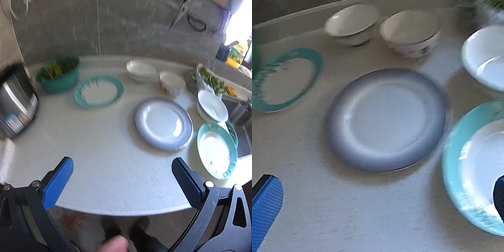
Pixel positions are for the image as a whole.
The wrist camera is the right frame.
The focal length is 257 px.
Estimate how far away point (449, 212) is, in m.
0.314
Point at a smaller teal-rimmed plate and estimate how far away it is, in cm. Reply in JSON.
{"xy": [284, 81], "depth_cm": 54.3}
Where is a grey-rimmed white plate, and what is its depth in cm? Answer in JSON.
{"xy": [386, 120], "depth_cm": 42.6}
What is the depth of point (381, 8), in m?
0.606
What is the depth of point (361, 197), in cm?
35.3
